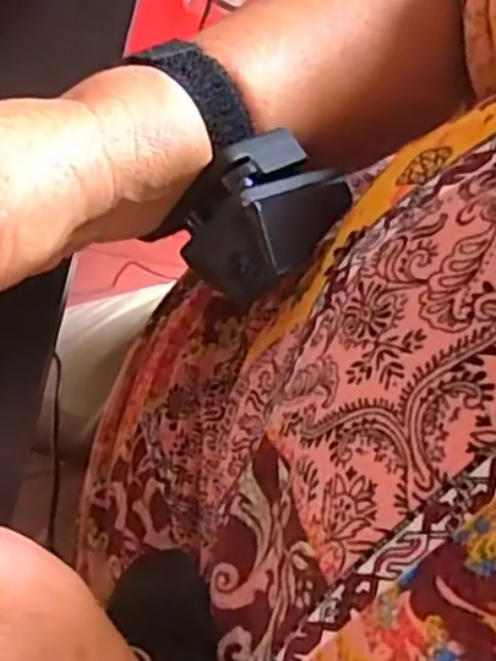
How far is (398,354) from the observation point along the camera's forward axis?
0.675ft

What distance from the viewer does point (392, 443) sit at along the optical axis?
20.1cm

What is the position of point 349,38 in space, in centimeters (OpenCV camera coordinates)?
(3.5, -10.5, 28.4)

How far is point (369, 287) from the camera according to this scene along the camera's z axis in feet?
0.71

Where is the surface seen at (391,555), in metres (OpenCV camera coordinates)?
(0.032, 0.053, 0.192)

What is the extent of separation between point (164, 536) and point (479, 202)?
7.27 inches

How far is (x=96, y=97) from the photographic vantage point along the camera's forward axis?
231 mm

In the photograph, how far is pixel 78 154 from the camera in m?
0.22

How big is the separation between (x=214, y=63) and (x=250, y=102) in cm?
1.8

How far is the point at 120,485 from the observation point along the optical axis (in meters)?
0.34

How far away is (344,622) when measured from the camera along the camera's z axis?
0.641 feet

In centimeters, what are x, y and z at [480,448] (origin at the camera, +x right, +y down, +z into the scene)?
(5.1, 2.6, 18.7)

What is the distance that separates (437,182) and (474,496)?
0.276 feet

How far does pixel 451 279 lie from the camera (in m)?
0.20

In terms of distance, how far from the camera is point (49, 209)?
209 mm

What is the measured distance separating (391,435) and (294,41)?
0.491 ft

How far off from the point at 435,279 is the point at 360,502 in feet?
0.19
